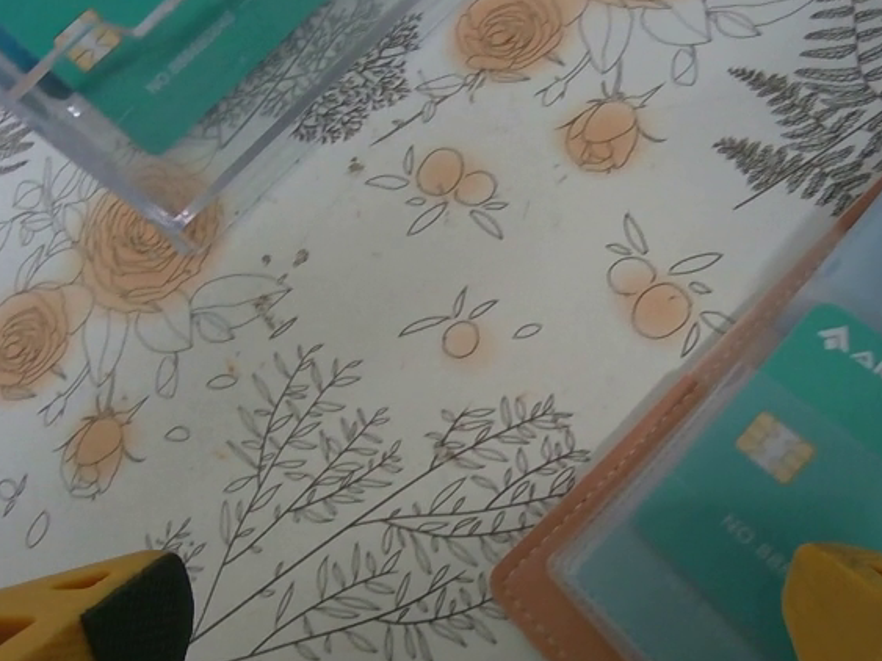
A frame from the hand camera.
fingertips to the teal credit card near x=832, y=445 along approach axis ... 1.9 cm
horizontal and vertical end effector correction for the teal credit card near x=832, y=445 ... right 6.0 cm, up 1.2 cm
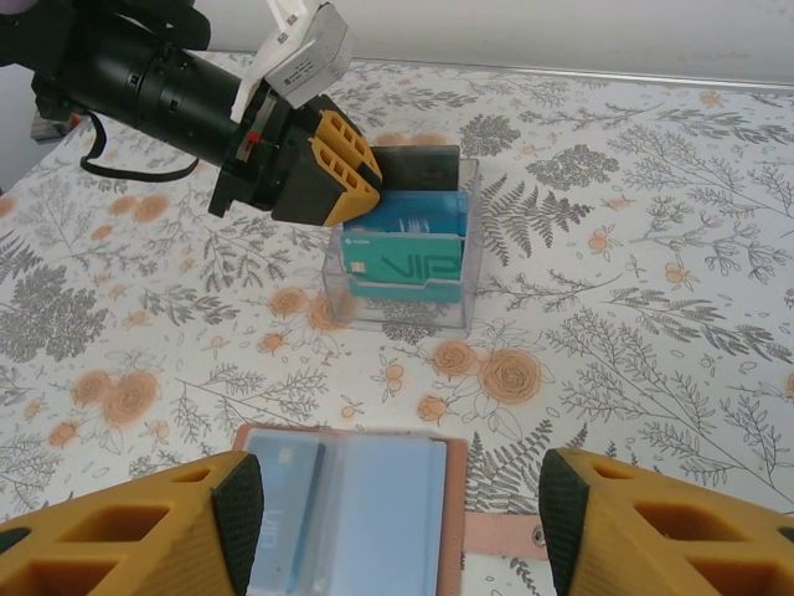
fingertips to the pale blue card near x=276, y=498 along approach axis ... 14.9 cm
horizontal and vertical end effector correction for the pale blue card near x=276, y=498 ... left 7.7 cm, down 17.6 cm
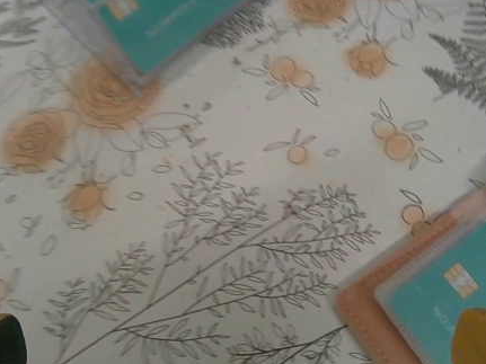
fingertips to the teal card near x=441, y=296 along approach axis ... 5.4 cm
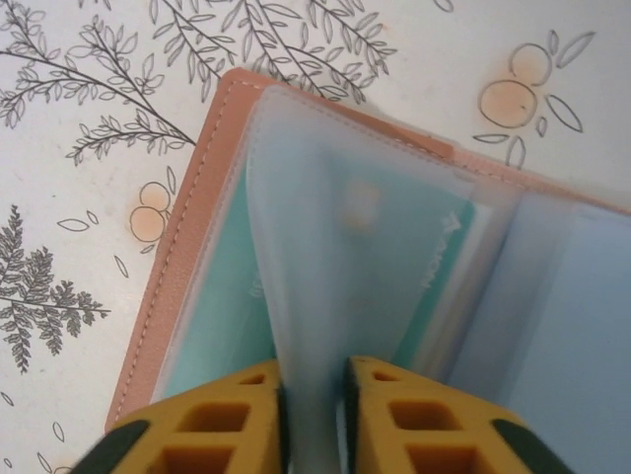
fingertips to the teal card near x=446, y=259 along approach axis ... 1.3 cm
